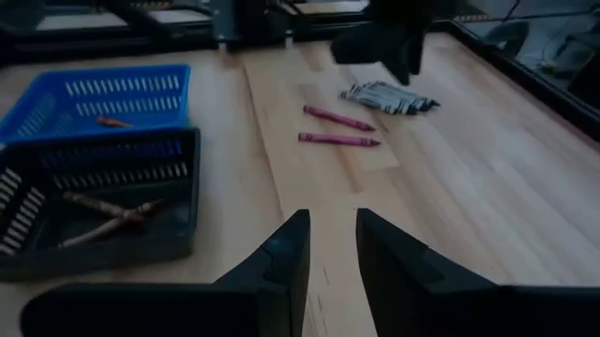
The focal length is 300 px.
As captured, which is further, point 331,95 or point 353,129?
point 331,95

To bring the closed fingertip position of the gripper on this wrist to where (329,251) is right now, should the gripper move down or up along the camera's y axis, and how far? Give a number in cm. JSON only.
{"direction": "down", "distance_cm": 4.8}

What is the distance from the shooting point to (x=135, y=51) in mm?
457

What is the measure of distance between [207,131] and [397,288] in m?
0.315

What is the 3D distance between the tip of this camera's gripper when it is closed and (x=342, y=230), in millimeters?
158

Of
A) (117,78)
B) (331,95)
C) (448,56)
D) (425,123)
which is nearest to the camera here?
(117,78)

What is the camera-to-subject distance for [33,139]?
242 mm

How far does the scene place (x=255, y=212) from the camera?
0.894 feet

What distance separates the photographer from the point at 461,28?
541 mm

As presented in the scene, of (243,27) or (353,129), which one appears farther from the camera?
(243,27)

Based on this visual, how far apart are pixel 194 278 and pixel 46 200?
0.156 metres

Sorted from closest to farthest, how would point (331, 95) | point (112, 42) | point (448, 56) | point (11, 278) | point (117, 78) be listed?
1. point (11, 278)
2. point (117, 78)
3. point (331, 95)
4. point (112, 42)
5. point (448, 56)

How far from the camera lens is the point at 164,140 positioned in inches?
10.42

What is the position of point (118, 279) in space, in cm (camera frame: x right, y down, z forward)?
(-13.7, 8.2, 22.5)

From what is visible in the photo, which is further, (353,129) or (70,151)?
(353,129)

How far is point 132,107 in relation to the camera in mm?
349

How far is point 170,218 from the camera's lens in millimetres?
261

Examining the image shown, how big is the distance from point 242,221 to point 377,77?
0.993 feet

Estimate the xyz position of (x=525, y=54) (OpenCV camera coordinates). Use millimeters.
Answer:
(1738, -901, 2360)

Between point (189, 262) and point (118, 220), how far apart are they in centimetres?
7.1

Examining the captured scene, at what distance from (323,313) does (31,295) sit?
0.683ft

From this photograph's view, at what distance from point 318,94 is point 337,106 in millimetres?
36

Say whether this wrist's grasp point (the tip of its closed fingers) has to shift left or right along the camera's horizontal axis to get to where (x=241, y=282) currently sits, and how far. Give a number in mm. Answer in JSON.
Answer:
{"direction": "left", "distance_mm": 22}

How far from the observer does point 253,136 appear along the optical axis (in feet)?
1.126

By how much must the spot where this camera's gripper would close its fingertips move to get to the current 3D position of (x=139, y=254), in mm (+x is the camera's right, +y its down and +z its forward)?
(-128, 42, 107)

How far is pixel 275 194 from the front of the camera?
0.287m

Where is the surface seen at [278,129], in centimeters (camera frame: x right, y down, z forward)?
(-2.8, -4.6, 35.3)
